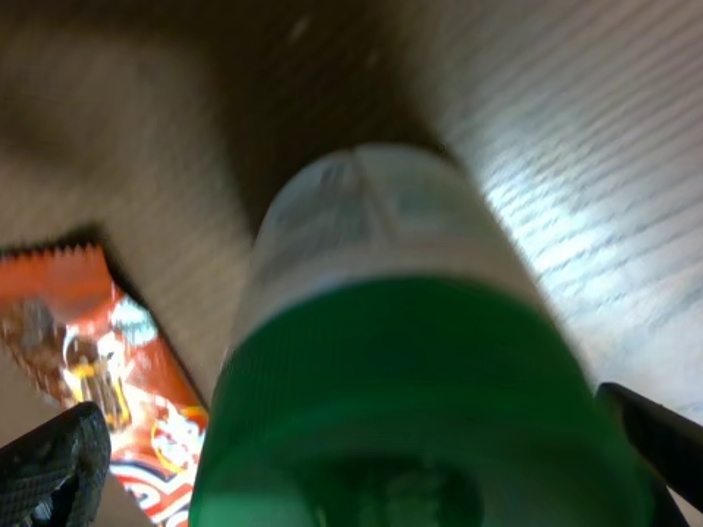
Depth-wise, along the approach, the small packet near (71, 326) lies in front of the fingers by 0.05 metres.
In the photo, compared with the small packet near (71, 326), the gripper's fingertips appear lower.
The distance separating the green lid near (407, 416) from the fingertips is 0.04 metres.
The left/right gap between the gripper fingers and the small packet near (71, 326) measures 0.08 metres to the left.
